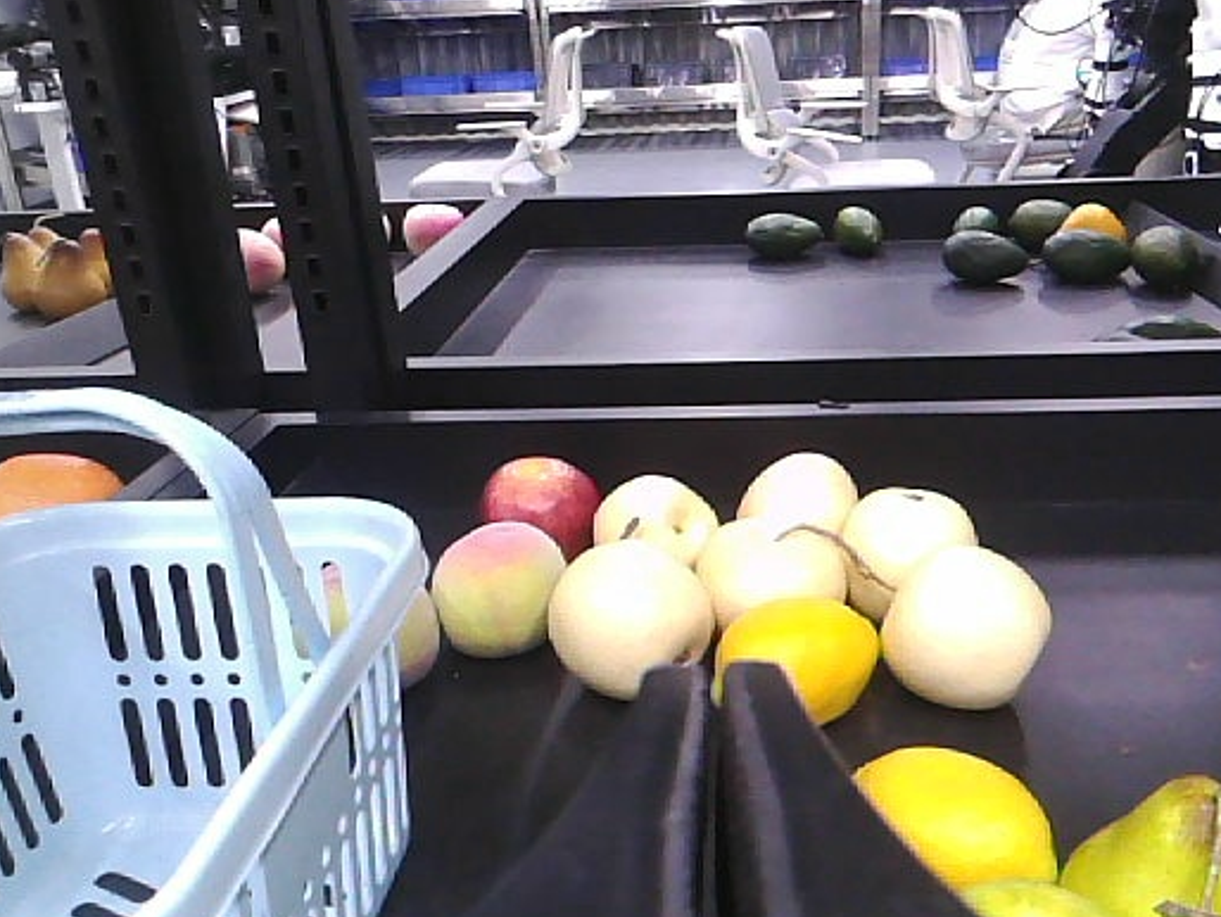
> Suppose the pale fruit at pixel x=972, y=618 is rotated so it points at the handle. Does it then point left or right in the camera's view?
left
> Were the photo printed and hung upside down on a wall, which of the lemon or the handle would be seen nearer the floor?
the handle
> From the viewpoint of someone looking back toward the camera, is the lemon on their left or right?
left
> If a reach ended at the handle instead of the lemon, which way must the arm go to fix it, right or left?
right
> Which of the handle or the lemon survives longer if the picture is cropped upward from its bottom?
the handle
